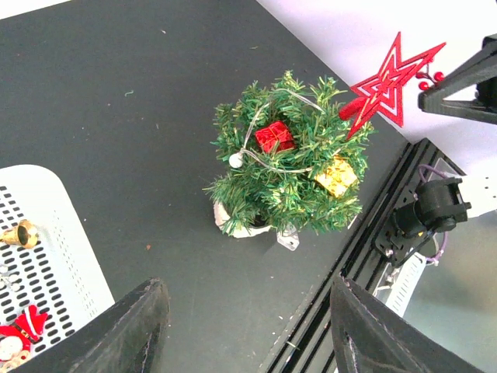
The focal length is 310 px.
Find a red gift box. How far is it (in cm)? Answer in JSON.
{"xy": [274, 137], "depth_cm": 31.9}
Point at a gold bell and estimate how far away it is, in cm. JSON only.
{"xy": [19, 232], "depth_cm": 36.9}
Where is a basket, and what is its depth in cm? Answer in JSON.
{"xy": [54, 240], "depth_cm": 39.3}
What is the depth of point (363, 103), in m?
0.246
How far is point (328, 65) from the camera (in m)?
0.866
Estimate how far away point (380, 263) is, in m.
0.592
